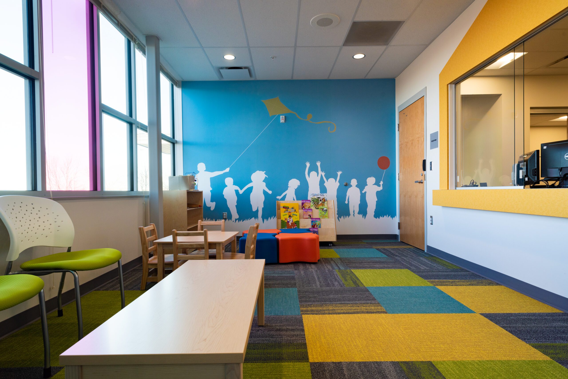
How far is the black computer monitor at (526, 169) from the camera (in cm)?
288.1
